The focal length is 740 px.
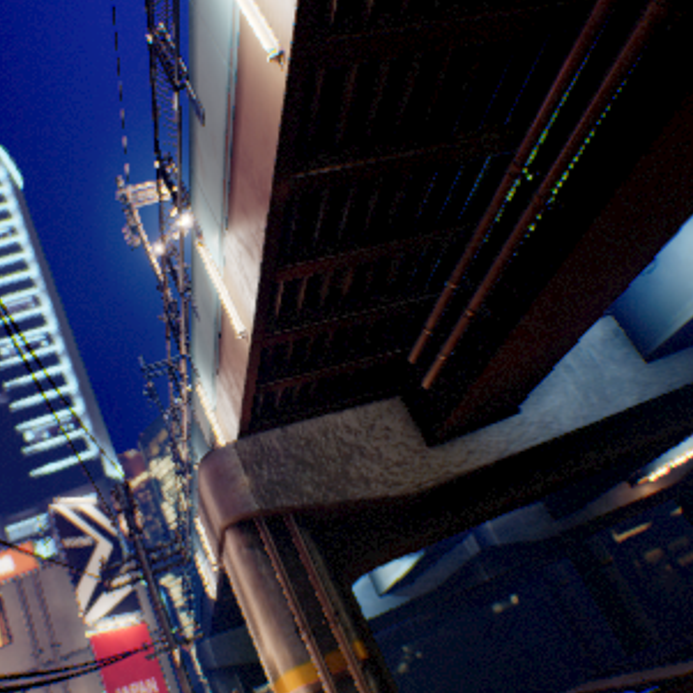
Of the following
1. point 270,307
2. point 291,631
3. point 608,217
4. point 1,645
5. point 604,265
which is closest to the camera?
point 608,217

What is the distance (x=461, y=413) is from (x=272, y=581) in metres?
4.69

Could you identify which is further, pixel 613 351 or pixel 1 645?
pixel 1 645

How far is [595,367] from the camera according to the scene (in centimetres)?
1653

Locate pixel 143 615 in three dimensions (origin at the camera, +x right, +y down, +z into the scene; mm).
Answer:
(-7334, 9647, 25451)

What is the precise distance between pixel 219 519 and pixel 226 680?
1023 inches

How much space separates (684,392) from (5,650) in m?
20.7

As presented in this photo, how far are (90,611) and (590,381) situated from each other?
57.4ft

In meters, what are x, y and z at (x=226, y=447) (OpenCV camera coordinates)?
(-2.38, 1.97, 14.03)

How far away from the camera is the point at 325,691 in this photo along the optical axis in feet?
42.1

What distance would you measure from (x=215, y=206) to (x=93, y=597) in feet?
60.9

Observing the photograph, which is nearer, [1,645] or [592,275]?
[592,275]

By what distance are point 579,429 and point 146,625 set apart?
1715 cm

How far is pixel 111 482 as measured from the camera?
53024 mm

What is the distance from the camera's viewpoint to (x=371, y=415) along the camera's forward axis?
589 inches

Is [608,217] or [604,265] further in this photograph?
[604,265]

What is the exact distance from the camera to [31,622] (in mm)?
22198

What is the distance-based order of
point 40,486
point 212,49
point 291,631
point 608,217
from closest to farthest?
point 212,49 < point 608,217 < point 291,631 < point 40,486

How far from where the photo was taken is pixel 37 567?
2324 cm

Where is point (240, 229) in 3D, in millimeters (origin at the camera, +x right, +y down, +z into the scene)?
(-1455, -1548, 9698)

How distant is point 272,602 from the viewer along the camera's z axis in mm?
13290

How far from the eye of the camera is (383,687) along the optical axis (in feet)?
45.3

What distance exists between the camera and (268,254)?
30.3ft
